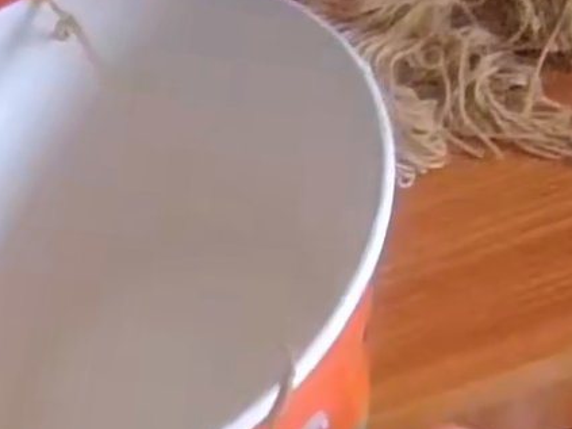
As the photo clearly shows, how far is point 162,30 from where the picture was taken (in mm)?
294

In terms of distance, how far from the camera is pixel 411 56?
14.88 inches

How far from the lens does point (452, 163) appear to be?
374 mm

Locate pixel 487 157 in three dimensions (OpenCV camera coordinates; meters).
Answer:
(0.089, -0.025, 0.375)

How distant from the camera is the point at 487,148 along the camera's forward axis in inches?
14.82

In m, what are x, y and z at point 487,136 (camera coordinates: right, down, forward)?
(0.090, -0.035, 0.378)

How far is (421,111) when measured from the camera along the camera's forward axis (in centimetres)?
37.4

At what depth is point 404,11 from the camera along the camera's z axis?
36.6cm

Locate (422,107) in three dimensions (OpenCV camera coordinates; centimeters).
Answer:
(6.0, -4.7, 37.5)

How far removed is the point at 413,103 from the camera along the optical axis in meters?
0.375

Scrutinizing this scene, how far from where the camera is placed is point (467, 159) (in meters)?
0.375

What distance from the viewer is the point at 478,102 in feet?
1.243
